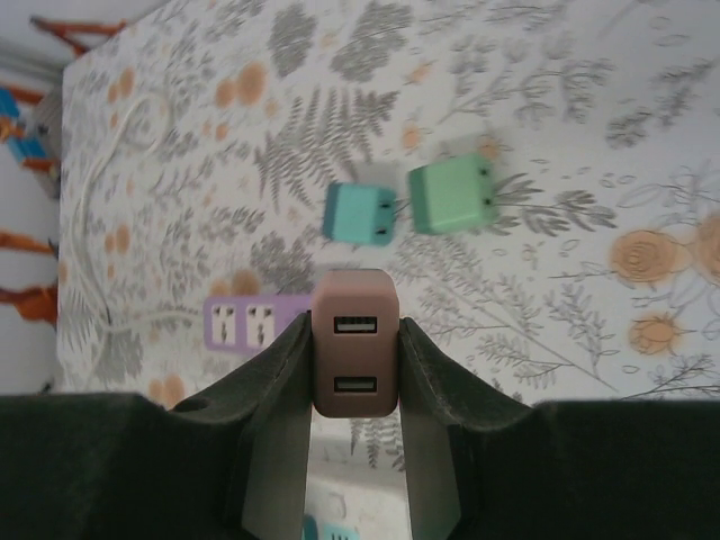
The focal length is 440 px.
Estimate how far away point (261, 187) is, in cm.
40.3
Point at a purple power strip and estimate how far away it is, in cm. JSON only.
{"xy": [243, 325], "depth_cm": 36.8}
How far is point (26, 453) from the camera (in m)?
0.032
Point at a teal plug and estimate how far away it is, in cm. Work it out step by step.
Location: (358, 210)
Edge pixels: (325, 210), (394, 218)
Span in pixels = sqrt((394 - 325)**2 + (218 - 210)**2) = 69 px
Physical span ~ 5.0 cm
Depth = focal length * physical span / span in pixels = 440 * 5.0 / 69 = 31.9 cm
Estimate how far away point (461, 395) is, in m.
0.080
